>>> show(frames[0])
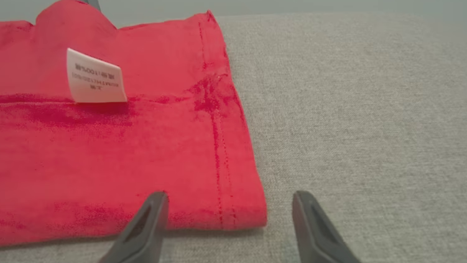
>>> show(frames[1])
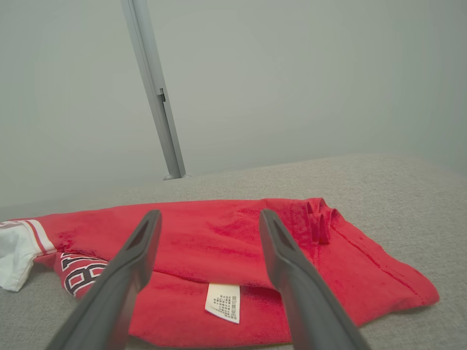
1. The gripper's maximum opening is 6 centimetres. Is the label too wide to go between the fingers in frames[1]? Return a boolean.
false
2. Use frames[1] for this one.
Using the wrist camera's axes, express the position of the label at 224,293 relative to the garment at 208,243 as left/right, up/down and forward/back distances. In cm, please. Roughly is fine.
1 right; 3 down; 4 back
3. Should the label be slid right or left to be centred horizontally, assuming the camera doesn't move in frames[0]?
right
